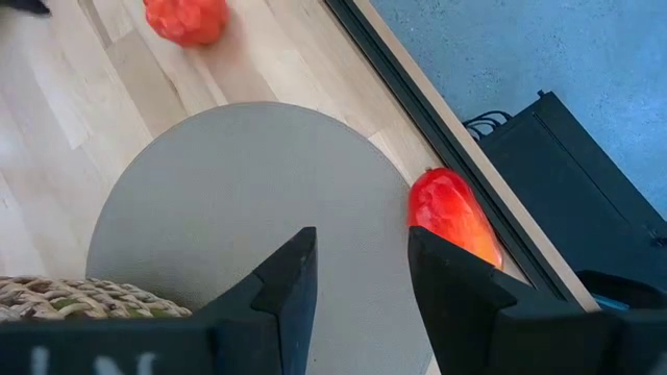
Q1. Which horizontal direction must the round wicker basket @ [38, 297] itself travel to be centred in the picture?
a. left b. right
A1. b.

Q2. With the tomato @ [186, 21] as the reference, is the black frame rail @ [540, 274] to its left or right in the image?
a. left b. right
A2. b.

Q3. Moving the tomato @ [186, 21] toward the round wicker basket @ [38, 297]: up or down, as seen in the picture?
a. down b. up
A3. a.

Q4. In this photo, which way must the tomato @ [186, 21] travel vertically to reach the black frame rail @ [540, 274]: up or down?
a. down b. up
A4. a.

